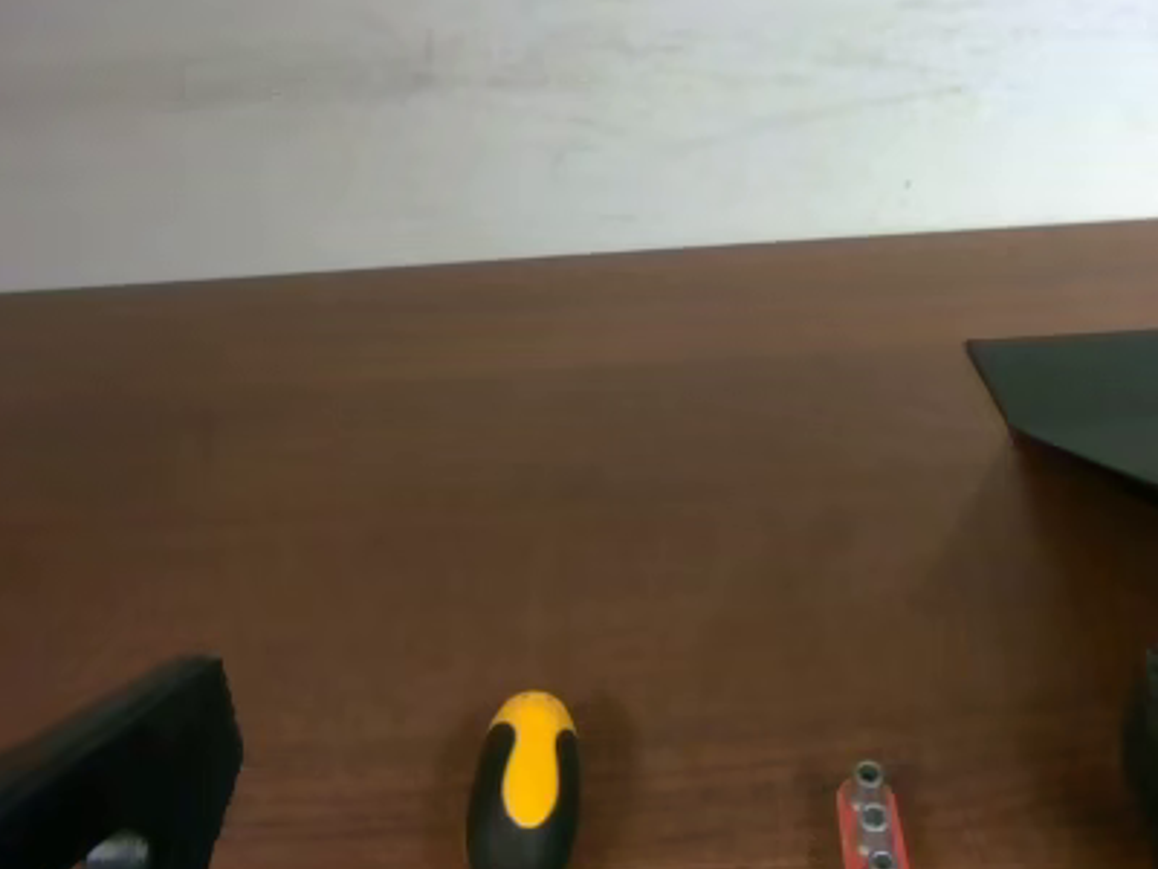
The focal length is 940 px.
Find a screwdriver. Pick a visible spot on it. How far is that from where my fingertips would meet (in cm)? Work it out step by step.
Where the fingertips would meet: pixel (675, 701), depth: about 9.5 cm
Screwdriver: pixel (525, 789), depth: about 24.6 cm
Ahead = object depth - fingertip depth = 24.6 - 9.5 = 15.1 cm
Right of the fingertips: about -4.1 cm
Down from the fingertips: about 7.7 cm
Distance = sqrt(ahead^2 + right^2 + down^2) = sqrt(15.1^2 + (-4.1)^2 + 7.7^2) = 17.4 cm
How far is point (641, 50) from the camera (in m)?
0.558
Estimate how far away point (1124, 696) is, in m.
0.297
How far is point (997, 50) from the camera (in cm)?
56.7
